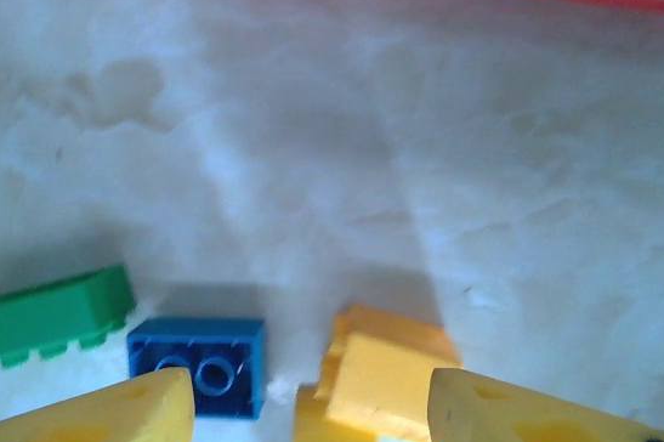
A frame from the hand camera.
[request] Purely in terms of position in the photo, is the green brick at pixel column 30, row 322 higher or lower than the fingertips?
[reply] higher
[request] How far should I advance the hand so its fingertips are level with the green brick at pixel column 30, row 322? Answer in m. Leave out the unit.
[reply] 0.064
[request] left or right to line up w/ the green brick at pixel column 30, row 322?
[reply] left
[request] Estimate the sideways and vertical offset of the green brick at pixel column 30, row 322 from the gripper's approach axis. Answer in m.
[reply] 0.097 left and 0.035 down
